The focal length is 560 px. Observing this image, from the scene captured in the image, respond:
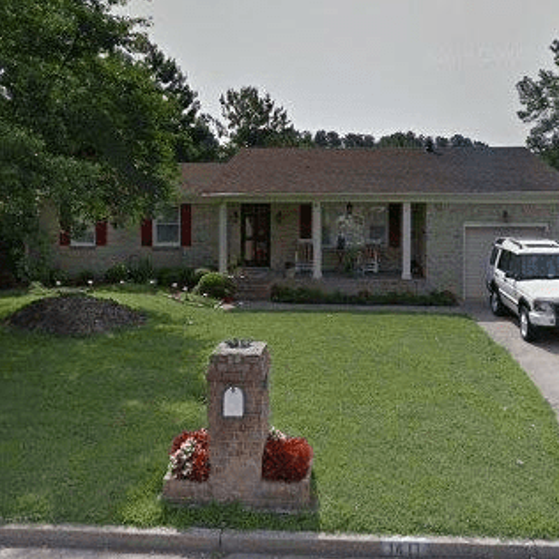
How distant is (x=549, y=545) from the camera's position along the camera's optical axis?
4.09 meters

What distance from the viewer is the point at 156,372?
815 centimetres

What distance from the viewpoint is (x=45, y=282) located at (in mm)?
17011

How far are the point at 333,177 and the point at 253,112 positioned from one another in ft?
92.6

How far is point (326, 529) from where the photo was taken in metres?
4.33

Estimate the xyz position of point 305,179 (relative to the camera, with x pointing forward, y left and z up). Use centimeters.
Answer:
(1618, -81, 302)

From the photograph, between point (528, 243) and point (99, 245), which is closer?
point (528, 243)

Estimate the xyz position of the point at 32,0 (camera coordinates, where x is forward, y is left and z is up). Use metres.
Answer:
(8.59, 3.85, 4.41)

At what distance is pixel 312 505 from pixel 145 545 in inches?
49.0

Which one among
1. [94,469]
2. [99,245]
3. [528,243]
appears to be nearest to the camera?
[94,469]

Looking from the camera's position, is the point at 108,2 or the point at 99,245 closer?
the point at 108,2

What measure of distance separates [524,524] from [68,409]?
4980 mm

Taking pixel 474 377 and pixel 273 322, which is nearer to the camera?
pixel 474 377

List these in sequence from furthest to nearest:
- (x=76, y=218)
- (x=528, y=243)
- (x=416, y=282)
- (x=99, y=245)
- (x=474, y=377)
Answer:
(x=99, y=245), (x=416, y=282), (x=528, y=243), (x=76, y=218), (x=474, y=377)

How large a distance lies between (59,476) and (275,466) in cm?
196

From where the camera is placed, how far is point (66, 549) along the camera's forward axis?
444cm

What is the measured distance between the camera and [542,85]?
38881 millimetres

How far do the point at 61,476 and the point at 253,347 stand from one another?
6.79ft

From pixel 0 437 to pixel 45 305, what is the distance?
17.6 feet

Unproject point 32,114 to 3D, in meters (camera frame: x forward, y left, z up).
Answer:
(9.27, 4.04, 2.78)

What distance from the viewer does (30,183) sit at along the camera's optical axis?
795cm

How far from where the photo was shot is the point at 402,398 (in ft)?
23.0

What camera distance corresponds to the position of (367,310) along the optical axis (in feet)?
43.8
